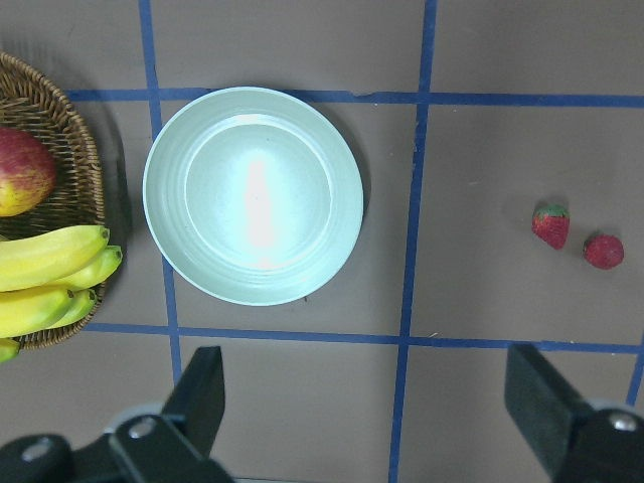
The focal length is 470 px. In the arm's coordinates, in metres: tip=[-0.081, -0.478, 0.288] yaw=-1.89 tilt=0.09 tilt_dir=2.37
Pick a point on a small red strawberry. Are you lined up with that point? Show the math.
Small red strawberry: pixel (550, 220)
Where the gripper would land: (361, 199)
Offset right in the picture: about 0.165 m
Offset up in the picture: about -0.020 m
Picture right, in the arm's axes = (cos(yaw), sin(yaw)) = (cos(-1.89), sin(-1.89)) = (-0.314, -0.949)
Picture up, in the arm's axes = (-sin(yaw), cos(yaw)) = (0.949, -0.314)
Move = offset right * picture right + offset up * picture up = 0.165 * (-0.314, -0.949) + (-0.020) * (0.949, -0.314) = (-0.071, -0.150) m
Target = tip + move = (-0.081, -0.478) + (-0.071, -0.150) = (-0.152, -0.628) m
Distance to move = sqrt((-0.071)^2 + (-0.150)^2) = 0.166 m
Lined up (within 0.02 m)? 0.166 >= 0.02, so no
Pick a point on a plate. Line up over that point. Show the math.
Plate: pixel (254, 185)
Where the gripper would land: (361, 199)
Offset right in the picture: about -0.099 m
Offset up in the picture: about 0.009 m
Picture right, in the arm's axes = (cos(yaw), sin(yaw)) = (cos(-1.89), sin(-1.89)) = (-0.314, -0.949)
Picture up, in the arm's axes = (-sin(yaw), cos(yaw)) = (0.949, -0.314)
Move = offset right * picture right + offset up * picture up = -0.099 * (-0.314, -0.949) + 0.009 * (0.949, -0.314) = (0.040, 0.091) m
Target = tip + move = (-0.081, -0.478) + (0.040, 0.091) = (-0.041, -0.387) m
Distance to move = sqrt(0.040^2 + 0.091^2) = 0.099 m
Lined up already (within 0.02 m)? 0.099 >= 0.02, so no
